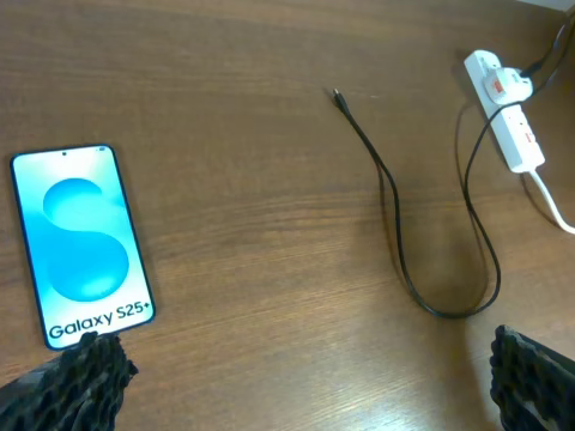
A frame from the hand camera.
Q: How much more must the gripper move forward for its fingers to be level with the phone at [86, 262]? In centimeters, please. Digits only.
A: 18.2
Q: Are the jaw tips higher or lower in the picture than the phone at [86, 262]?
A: lower
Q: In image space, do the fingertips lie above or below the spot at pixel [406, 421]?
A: above
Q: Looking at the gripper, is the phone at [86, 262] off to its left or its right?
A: left
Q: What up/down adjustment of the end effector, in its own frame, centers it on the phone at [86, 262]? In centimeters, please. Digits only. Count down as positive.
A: 9.2
